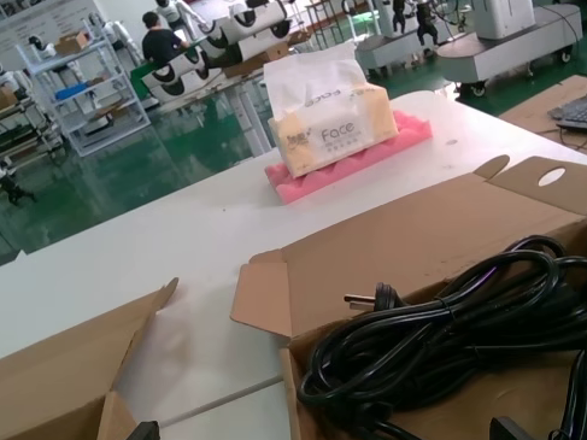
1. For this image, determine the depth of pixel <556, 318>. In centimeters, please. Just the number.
29.8
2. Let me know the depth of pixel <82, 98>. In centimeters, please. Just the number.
541.2
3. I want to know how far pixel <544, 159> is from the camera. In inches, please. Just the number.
18.1
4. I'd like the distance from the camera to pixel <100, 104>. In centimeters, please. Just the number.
546.7
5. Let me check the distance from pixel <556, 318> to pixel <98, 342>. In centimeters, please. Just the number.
41.6
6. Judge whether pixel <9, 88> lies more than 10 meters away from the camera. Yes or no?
no
